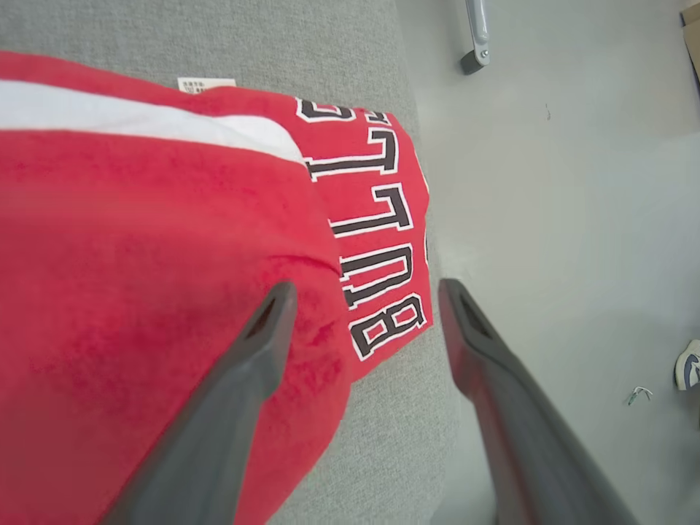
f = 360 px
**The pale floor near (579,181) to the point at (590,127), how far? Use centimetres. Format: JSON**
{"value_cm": 20}

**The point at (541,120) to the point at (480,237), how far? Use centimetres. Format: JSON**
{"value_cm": 42}

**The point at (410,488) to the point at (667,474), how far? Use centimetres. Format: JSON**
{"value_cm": 169}

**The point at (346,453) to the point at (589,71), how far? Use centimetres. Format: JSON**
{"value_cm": 139}

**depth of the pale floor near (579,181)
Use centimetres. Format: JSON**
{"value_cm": 105}

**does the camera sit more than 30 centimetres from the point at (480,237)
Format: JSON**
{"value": true}

